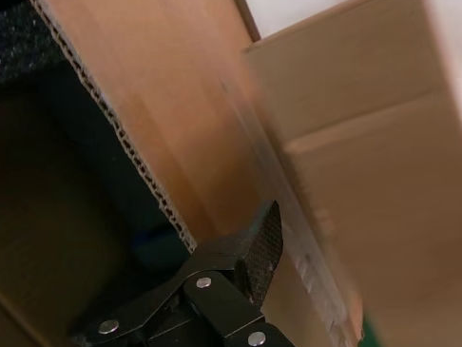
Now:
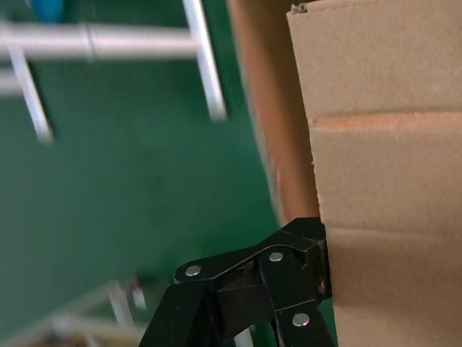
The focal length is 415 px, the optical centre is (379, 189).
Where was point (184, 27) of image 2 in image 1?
out of view
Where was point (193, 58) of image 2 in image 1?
out of view
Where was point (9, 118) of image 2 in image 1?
out of view
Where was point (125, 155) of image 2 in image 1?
out of view
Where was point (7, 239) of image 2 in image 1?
out of view
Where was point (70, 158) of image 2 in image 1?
out of view
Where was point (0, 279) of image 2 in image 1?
out of view
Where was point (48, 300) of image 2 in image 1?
out of view
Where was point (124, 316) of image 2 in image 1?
out of view
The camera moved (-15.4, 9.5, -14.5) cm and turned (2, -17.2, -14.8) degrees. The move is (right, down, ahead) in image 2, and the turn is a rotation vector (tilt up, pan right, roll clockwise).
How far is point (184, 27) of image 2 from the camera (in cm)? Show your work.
Same point in image 1: out of view, so can't triangulate
Depth: about 138.7 cm
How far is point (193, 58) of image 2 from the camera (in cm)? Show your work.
Same point in image 1: out of view, so can't triangulate
Depth: about 140.3 cm
